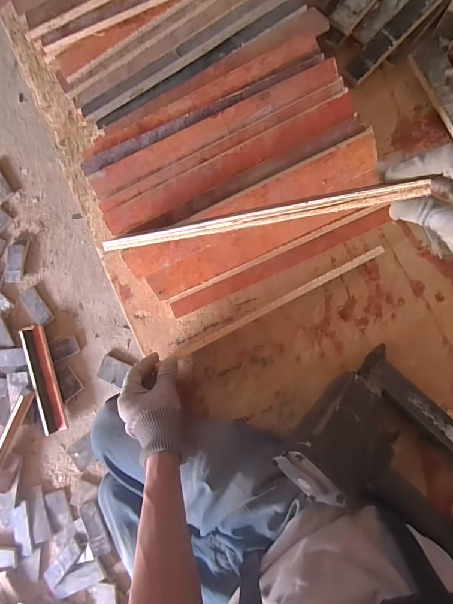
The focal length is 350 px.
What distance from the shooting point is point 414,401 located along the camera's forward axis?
1.593 ft

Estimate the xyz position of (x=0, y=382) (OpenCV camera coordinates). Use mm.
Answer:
(-869, 310, 1338)

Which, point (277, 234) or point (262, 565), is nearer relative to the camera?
point (262, 565)

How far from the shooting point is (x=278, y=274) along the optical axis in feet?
1.836

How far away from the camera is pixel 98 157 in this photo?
511 mm

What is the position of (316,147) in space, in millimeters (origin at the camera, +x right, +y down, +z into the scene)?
(124, -215, 483)

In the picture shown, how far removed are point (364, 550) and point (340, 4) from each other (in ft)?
2.407

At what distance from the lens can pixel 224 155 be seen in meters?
0.477

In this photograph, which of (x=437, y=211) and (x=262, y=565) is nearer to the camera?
(x=437, y=211)

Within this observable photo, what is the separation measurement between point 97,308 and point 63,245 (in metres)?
0.281

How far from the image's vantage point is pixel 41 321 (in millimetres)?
1319

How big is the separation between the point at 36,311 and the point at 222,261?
1073 millimetres

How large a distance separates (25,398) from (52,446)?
21.0 cm

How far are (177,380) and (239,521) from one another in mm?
224

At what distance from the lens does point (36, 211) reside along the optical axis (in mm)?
1350

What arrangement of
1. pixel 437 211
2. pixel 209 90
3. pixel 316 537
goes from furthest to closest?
pixel 209 90 → pixel 316 537 → pixel 437 211

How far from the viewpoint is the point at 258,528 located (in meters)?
0.441

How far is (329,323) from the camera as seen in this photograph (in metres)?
0.548

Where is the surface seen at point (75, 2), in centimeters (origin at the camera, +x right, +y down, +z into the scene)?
(-23.5, -46.6, 54.2)

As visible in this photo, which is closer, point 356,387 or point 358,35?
point 356,387

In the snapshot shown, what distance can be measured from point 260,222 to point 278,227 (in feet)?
0.494

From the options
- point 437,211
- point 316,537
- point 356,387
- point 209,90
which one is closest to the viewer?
point 437,211

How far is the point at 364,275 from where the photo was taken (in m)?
0.549
